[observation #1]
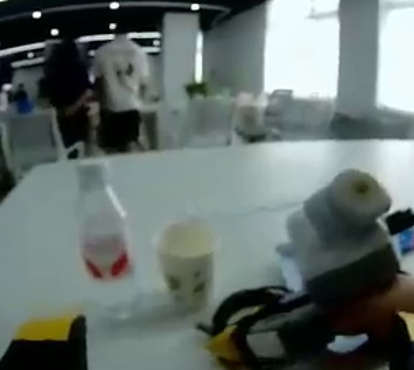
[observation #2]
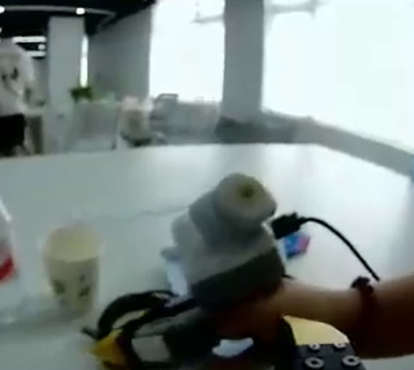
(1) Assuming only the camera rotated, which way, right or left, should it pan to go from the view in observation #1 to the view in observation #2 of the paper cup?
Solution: Right
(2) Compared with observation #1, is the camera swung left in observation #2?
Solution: No
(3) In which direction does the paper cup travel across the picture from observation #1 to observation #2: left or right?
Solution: Left
